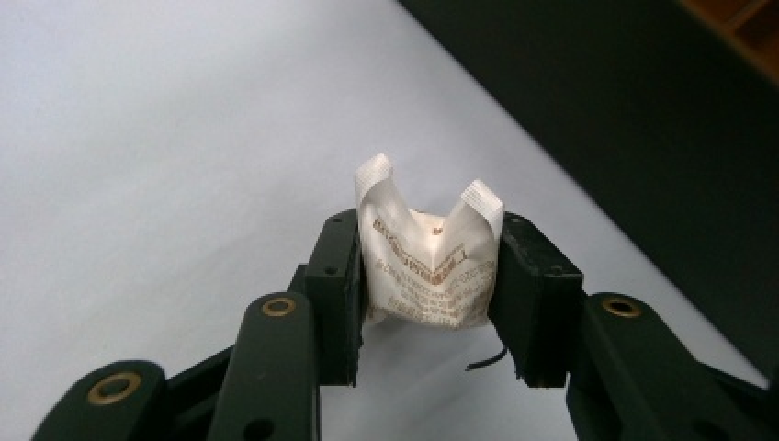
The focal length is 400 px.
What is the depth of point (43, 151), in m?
0.124
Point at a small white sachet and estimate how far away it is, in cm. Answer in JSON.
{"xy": [425, 267], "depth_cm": 8.9}
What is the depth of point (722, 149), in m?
0.082
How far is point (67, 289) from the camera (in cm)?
11.5
